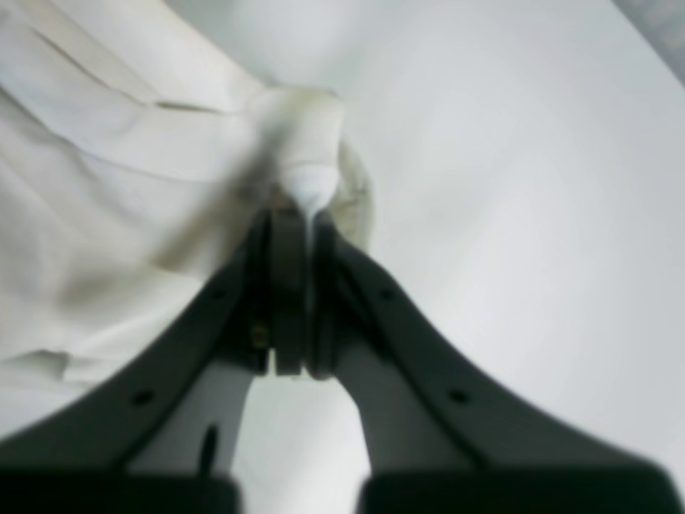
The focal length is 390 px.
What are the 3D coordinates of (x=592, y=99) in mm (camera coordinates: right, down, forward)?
(195, -124, 327)

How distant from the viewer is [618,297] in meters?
0.315

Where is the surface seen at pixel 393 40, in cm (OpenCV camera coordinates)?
(3.3, -14.6, 26.7)

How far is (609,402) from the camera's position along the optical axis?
0.302 metres

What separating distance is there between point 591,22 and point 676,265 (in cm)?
20.8

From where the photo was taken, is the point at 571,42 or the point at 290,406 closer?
the point at 290,406

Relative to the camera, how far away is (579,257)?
1.003 feet

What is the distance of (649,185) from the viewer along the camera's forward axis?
0.339 metres

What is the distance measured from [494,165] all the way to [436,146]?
0.153 feet

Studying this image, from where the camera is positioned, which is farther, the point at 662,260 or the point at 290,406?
the point at 662,260

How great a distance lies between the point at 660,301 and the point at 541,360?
124mm

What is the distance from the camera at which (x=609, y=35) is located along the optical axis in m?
0.342

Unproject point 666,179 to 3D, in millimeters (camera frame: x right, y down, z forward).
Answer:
(264, -64, 347)

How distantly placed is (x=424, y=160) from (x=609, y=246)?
0.539 feet

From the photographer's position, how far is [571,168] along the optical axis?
12.26 inches

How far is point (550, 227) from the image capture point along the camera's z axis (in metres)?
0.300

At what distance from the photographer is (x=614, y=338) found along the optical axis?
0.310m

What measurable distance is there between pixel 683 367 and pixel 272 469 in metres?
0.326

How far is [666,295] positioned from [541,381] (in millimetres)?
139

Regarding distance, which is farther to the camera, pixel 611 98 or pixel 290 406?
pixel 611 98

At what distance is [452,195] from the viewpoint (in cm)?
27.4
